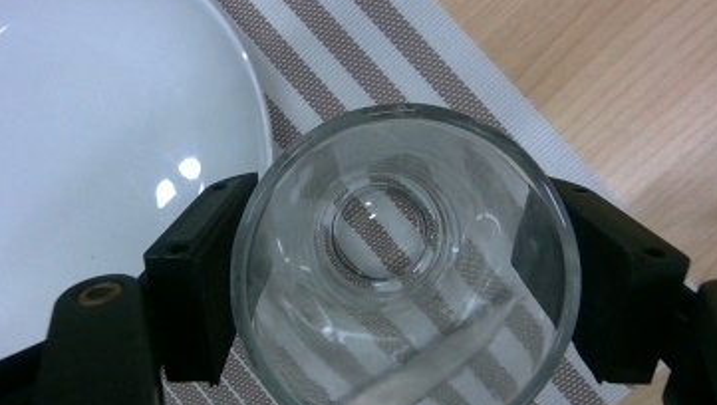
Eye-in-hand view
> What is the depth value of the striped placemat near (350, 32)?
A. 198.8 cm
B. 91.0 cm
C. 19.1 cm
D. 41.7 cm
C
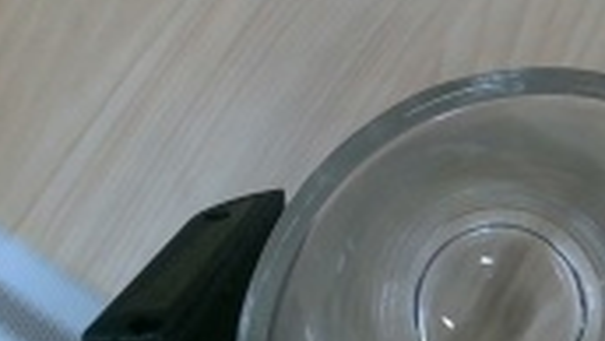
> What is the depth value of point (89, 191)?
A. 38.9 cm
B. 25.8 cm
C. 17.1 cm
B
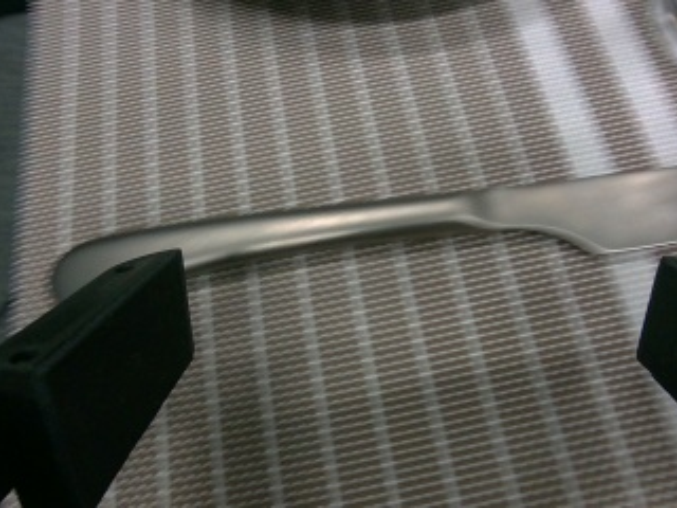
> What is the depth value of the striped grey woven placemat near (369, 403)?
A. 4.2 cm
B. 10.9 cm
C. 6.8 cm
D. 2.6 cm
B
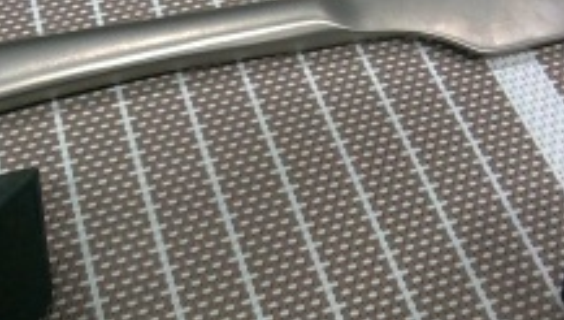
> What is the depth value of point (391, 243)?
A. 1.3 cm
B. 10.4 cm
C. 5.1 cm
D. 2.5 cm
B
